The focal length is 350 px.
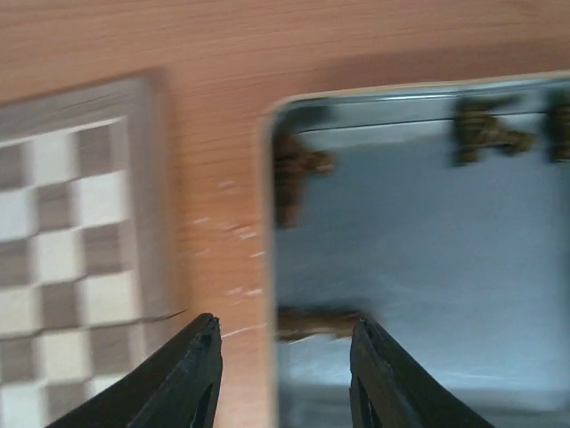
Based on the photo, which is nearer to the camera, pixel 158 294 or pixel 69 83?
pixel 158 294

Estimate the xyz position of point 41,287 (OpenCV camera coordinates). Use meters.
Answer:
(-0.145, 0.045, 0.206)

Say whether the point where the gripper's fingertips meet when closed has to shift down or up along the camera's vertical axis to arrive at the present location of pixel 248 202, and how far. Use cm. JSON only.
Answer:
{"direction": "up", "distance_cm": 3.9}

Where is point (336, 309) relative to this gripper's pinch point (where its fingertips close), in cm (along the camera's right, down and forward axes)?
(2.9, 2.4, 10.8)

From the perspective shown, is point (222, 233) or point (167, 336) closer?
point (167, 336)

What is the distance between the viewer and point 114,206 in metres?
0.204

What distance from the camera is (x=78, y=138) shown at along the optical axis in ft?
0.694

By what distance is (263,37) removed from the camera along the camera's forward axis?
0.225m

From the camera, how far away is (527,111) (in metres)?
0.187

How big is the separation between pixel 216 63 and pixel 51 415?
23.4 centimetres

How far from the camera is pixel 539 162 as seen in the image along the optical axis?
0.192 metres

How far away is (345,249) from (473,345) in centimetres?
8.7

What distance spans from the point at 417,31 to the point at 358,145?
3.13 inches

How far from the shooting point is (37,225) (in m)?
0.210

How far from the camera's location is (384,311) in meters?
0.199

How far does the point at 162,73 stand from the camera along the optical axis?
0.234m

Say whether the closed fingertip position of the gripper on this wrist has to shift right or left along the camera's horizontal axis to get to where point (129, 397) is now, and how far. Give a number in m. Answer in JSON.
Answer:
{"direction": "left", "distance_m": 0.025}

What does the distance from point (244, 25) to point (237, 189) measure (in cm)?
10.9

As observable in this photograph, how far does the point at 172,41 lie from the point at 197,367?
228 millimetres

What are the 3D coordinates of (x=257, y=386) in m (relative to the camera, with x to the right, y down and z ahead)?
(-0.016, 0.104, 0.207)

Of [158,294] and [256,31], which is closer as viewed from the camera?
[158,294]

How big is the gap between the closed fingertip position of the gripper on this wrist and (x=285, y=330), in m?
0.108

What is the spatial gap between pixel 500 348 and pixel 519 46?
6.79 inches

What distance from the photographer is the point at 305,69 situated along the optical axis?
21.9cm

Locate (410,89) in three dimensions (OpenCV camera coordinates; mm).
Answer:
(61, -59, 167)
